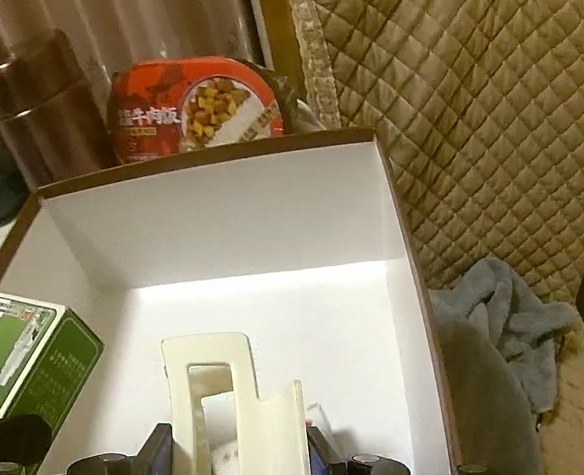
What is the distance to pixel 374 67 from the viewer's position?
0.499m

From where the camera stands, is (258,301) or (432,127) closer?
(258,301)

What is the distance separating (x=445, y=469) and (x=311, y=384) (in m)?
0.162

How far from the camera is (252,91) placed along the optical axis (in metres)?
0.424

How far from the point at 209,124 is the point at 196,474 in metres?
0.383

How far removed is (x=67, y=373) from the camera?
170 mm

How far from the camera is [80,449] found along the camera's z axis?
0.283 m

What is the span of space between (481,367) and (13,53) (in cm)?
58.0

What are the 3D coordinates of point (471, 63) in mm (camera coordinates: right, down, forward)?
(200, -198, 494)

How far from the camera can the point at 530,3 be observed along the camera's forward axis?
0.454 metres

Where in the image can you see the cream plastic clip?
[233,444]

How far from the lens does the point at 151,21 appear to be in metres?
1.207

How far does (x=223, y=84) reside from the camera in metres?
0.430

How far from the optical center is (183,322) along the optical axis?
0.357 metres

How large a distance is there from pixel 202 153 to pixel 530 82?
16.23 inches

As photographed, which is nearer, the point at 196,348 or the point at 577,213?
the point at 196,348

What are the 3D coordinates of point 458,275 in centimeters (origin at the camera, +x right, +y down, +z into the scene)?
(23.3, 4.7, 65.4)

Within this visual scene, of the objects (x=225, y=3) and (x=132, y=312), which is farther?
(x=225, y=3)
